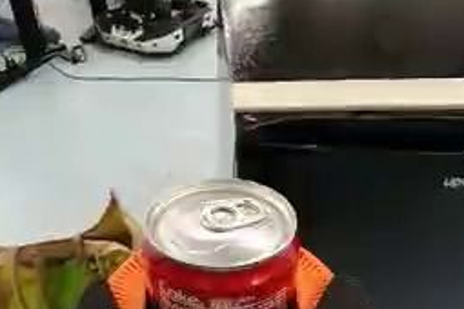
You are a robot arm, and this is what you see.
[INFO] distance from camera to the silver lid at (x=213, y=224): 16.4 cm.
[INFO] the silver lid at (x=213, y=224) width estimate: 5.6 cm.
